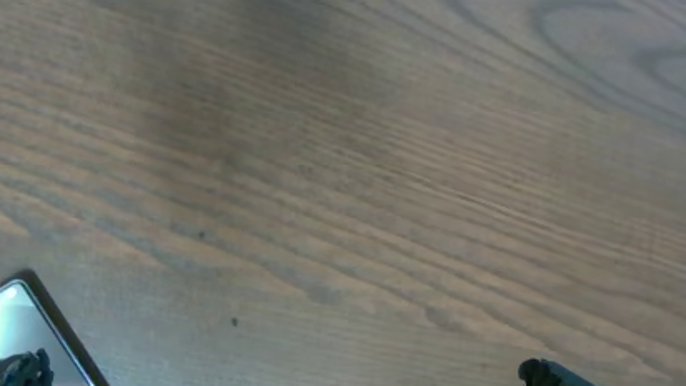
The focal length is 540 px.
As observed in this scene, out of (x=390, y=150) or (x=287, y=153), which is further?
(x=390, y=150)

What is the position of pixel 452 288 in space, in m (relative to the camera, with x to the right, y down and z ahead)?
(0.072, 0.064, 0.367)

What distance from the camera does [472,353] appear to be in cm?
36.4

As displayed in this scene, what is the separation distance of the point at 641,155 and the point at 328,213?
0.272 metres

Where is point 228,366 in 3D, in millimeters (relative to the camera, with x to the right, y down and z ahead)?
(-66, 100, 305)

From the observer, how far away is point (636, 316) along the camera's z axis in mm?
421

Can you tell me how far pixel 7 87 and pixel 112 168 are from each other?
0.072 m

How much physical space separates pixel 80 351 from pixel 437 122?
0.268 metres

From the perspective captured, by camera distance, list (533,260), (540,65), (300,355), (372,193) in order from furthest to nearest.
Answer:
(540,65) > (533,260) > (372,193) > (300,355)

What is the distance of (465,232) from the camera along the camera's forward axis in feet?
1.240

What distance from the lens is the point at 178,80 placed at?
1.056ft

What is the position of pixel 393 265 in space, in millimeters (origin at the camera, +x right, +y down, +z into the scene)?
(32, 47, 354)

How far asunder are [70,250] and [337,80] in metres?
0.195

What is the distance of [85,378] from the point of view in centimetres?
26.9

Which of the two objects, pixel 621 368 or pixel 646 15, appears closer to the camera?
pixel 621 368

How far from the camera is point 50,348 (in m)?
0.264

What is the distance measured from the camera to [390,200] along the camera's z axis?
361mm

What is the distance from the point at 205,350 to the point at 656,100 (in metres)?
0.410

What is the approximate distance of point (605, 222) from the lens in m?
0.425

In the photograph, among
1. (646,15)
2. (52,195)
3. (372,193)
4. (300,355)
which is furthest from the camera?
(646,15)

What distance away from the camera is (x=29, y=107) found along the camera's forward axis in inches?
11.33

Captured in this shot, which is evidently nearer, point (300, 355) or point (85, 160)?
point (85, 160)

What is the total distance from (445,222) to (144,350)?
20.8 cm
